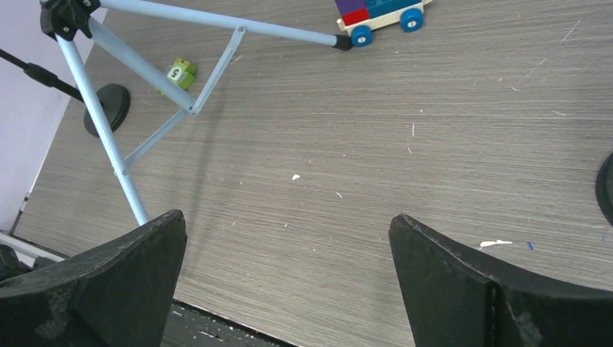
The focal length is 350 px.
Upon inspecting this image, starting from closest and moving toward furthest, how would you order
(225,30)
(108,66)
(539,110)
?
(539,110) < (225,30) < (108,66)

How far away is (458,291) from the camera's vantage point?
9.0 cm

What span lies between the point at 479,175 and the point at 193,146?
0.397 m

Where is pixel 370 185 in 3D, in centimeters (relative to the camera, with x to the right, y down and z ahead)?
(7.3, 1.4, 40.8)

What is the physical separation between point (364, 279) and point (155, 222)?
0.296 m

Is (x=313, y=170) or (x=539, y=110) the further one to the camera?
(x=313, y=170)

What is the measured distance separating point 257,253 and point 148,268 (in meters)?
0.337

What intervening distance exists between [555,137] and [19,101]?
36.89 inches

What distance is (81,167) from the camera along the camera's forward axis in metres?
0.640

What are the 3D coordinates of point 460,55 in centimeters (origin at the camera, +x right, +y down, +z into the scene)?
(17.9, -13.8, 41.5)

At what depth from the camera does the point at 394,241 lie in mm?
145

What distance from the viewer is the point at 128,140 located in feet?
1.998

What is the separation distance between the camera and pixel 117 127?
61.5 cm

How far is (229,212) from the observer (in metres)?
0.475

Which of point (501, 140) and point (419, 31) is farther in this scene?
point (419, 31)

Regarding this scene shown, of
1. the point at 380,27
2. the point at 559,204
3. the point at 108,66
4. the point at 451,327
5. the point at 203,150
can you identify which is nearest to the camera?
the point at 451,327

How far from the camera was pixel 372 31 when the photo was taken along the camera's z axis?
0.472 meters

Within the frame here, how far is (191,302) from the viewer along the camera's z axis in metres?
0.452

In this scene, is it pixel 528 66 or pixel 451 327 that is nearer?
pixel 451 327

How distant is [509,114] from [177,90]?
1.299 ft

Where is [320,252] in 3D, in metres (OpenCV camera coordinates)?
(0.016, 0.092, 0.406)

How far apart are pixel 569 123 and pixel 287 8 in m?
0.410

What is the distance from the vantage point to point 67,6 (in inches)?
12.43
